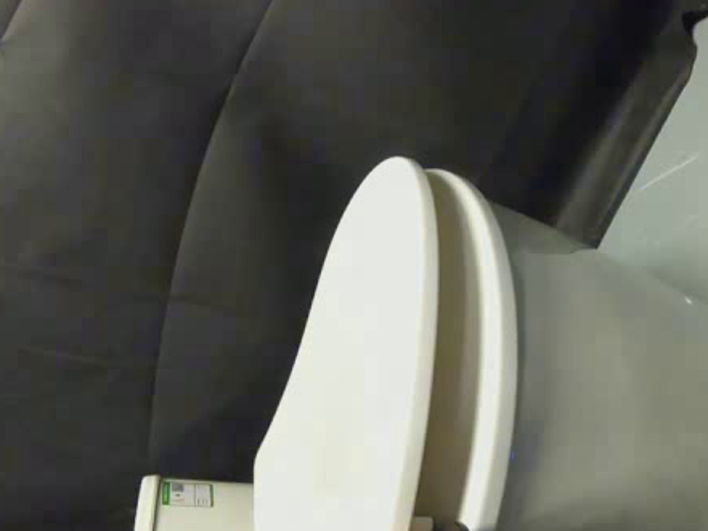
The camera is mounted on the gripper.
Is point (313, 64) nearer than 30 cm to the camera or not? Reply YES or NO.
NO
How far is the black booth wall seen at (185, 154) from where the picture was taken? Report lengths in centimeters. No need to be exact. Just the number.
71
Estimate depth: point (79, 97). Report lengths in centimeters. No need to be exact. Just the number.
62
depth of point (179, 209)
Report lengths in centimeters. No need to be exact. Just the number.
74
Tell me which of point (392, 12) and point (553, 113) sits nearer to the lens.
point (392, 12)
